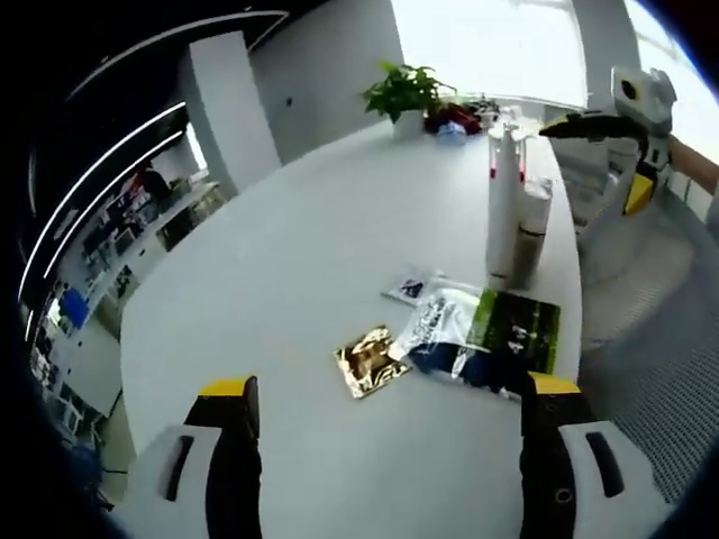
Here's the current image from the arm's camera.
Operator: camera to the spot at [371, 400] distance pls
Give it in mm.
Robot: approximately 196 millimeters
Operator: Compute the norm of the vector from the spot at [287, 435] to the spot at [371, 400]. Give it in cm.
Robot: approximately 9.3 centimeters
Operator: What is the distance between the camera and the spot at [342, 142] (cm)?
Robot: approximately 115.4 centimeters
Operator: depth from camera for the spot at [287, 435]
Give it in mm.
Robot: approximately 179 millimeters
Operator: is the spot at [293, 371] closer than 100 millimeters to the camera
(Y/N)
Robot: N
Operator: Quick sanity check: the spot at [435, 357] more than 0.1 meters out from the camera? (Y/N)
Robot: Y
